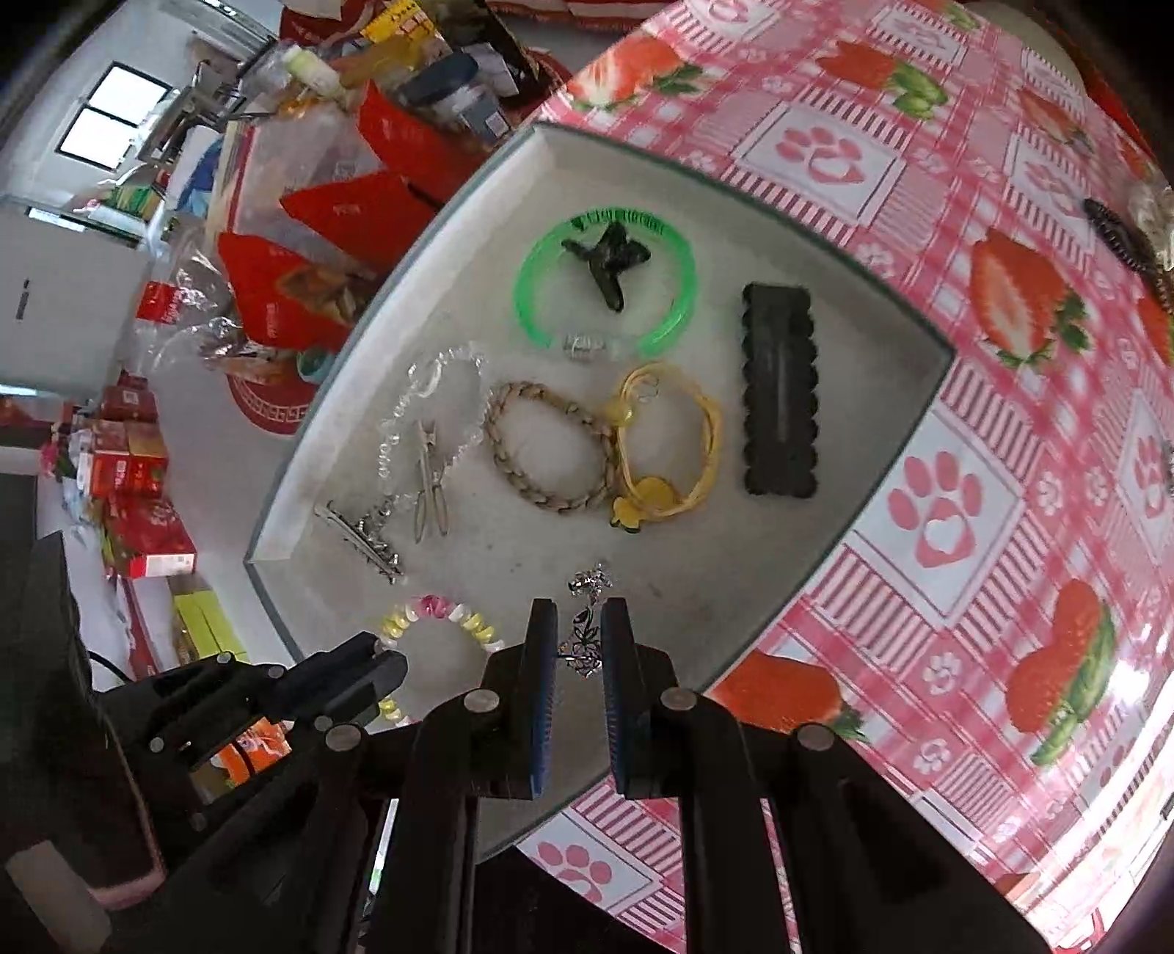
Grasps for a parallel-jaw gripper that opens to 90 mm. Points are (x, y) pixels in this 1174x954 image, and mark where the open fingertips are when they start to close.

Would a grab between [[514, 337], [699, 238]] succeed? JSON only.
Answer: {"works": true}

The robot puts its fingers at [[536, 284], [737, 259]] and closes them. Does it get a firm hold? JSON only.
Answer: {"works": false, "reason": "finger_hits_object"}

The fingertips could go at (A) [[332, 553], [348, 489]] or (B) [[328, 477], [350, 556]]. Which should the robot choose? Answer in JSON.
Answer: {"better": "A", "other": "slips"}

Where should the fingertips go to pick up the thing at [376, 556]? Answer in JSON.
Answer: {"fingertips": [[338, 544], [360, 509]]}

